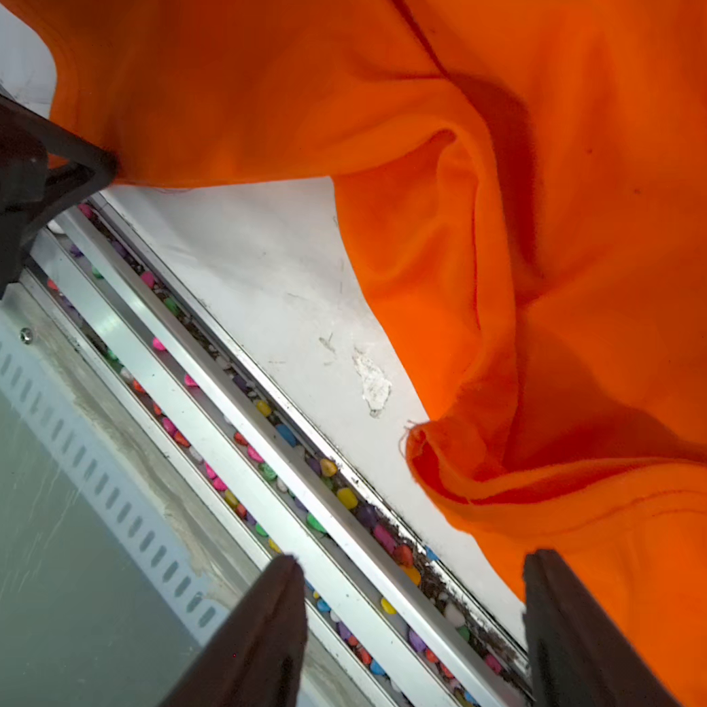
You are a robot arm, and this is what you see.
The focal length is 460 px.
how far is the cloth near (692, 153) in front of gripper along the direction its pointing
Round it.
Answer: approx. 0.09 m
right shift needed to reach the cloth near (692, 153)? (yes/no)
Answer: yes
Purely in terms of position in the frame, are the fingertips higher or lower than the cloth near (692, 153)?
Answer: lower
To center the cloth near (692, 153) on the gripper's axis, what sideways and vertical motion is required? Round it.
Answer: 0.09 m to the right, 0.07 m up
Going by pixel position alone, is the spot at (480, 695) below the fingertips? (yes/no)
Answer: yes
